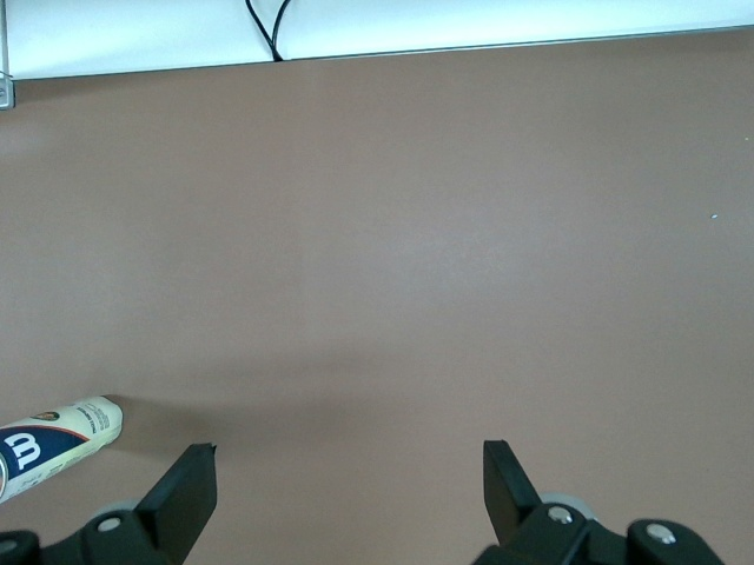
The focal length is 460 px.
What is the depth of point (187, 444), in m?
0.640
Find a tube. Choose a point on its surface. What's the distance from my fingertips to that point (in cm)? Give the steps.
Where the fingertips would meet: pixel (349, 450), depth ≈ 16.4 cm
Tube: pixel (54, 445), depth ≈ 49.4 cm
Forward = object depth - fingertip depth = 49.4 - 16.4 = 33.0 cm
Right of the fingertips ≈ -34.5 cm
Down from the fingertips ≈ 11.7 cm
Straight-line distance = √(forward² + right² + down²) = √(33.0² + (-34.5)² + 11.7²) = 49.2 cm
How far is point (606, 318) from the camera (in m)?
0.635
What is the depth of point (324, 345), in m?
0.641
